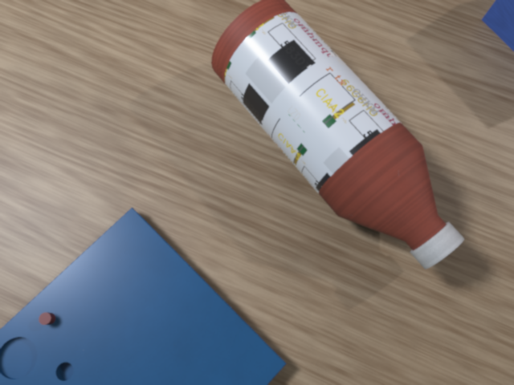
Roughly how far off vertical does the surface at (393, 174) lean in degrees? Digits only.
60
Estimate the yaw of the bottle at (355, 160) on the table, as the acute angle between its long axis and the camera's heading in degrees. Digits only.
38
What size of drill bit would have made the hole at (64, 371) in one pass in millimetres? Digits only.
11
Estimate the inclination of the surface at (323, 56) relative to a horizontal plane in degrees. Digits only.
26
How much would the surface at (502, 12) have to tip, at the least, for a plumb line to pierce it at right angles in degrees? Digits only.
90
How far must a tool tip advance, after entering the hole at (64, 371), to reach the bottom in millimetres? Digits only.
6
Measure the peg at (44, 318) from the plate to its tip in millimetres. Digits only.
7
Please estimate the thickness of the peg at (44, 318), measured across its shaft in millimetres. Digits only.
7
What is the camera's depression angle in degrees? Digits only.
74
